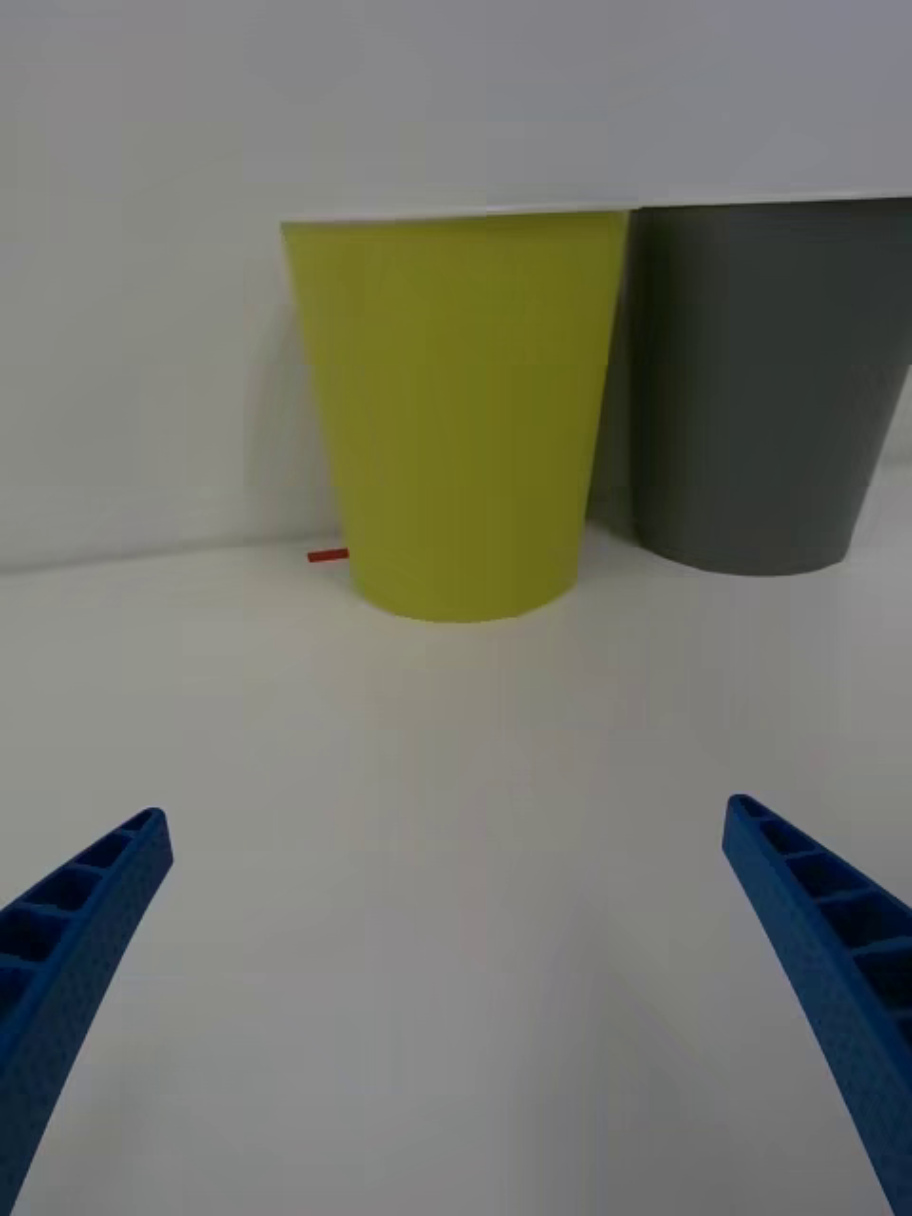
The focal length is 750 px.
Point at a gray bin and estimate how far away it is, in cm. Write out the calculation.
Pixel: (764, 386)
Edge pixels: (771, 206), (771, 574)
Apparent size = 574 - 206 = 368 px
Actual size: about 22.5 cm
Depth = focal length * actual size / apparent size = 750 * 22.5 / 368 = 45.9 cm
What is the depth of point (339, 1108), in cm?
20.6
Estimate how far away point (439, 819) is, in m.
0.314
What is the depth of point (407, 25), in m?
0.467
